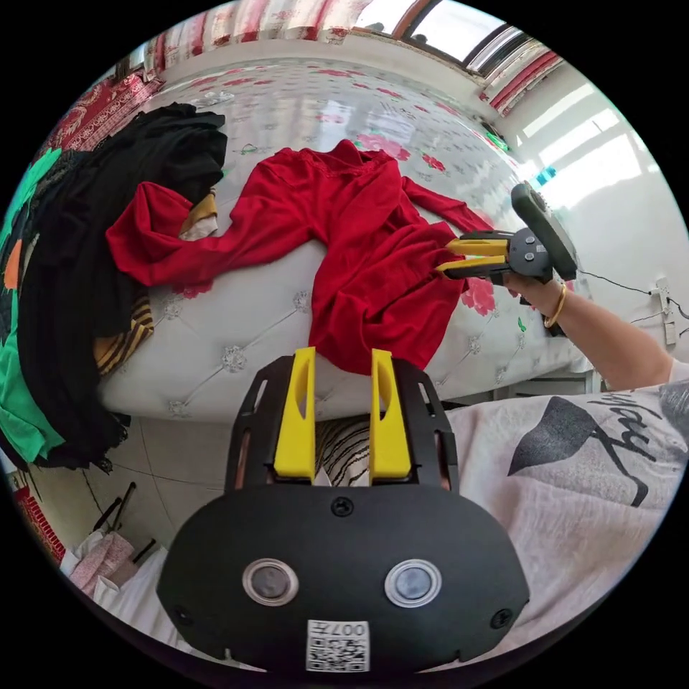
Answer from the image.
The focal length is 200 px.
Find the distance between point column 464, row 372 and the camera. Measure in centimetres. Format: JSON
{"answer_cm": 38.3}
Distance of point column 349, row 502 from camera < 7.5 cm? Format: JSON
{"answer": true}
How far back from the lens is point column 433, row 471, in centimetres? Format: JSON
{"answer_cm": 6.0}
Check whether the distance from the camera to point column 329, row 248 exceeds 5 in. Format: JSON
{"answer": true}
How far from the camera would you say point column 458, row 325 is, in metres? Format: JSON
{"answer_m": 0.390}
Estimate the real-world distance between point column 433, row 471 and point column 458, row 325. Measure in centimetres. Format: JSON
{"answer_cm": 40.1}
